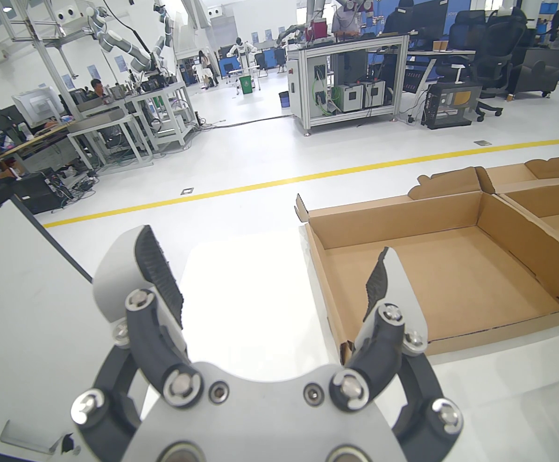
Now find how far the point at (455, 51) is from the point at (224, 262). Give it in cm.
346.0 cm.
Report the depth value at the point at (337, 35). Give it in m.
2.848 m.
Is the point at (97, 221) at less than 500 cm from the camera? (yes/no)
Yes.
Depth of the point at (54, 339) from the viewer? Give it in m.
0.385 m.
